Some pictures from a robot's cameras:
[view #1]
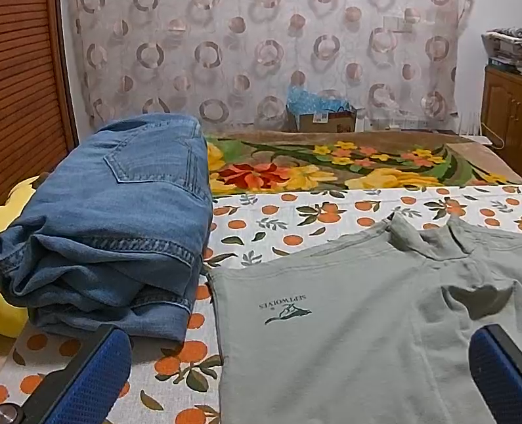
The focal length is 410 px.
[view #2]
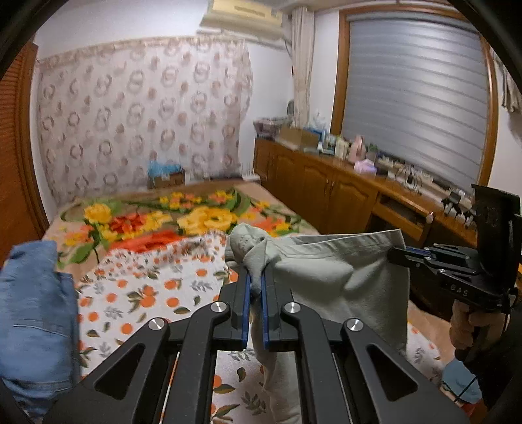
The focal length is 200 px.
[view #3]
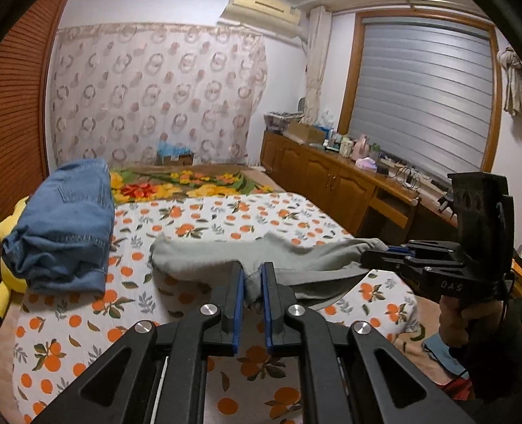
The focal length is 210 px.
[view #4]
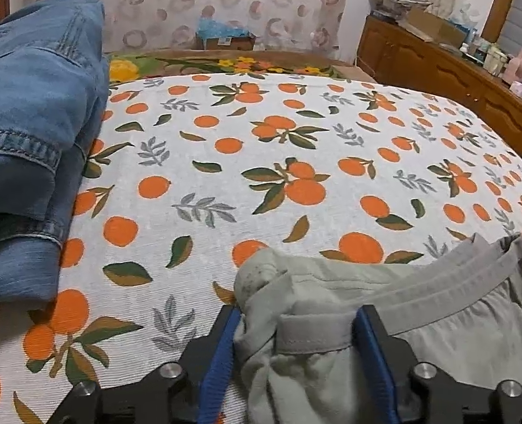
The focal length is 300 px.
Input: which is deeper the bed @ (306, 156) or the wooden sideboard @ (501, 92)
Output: The wooden sideboard.
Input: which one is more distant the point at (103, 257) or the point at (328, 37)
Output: The point at (328, 37).
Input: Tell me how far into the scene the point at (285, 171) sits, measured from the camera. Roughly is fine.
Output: 0.2 m.
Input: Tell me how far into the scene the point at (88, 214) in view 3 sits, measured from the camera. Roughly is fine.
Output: 0.2 m.
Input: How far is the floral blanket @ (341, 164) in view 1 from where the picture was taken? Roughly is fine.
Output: 1.3 m.
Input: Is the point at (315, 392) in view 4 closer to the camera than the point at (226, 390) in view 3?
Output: Yes.
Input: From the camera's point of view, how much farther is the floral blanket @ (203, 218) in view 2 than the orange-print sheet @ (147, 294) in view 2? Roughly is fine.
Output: 0.7 m.
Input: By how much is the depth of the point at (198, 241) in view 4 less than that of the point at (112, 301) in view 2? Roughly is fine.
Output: 0.1 m.
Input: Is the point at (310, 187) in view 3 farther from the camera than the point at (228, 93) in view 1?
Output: No.
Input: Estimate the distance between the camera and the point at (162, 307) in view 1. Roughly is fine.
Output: 0.3 m.
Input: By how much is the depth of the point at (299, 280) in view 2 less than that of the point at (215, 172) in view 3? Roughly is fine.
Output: 1.3 m.
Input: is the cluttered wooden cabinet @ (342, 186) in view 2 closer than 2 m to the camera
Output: Yes.
